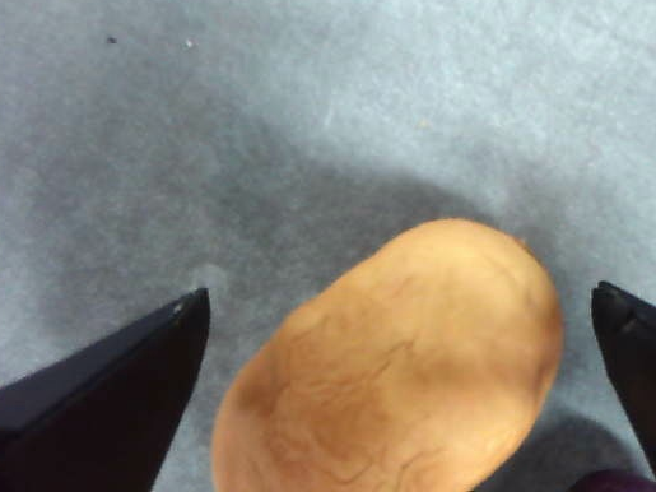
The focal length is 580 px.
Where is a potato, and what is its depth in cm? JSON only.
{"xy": [399, 371], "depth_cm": 11.5}
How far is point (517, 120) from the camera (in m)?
0.185
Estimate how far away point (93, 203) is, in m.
0.206
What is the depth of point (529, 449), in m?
0.173
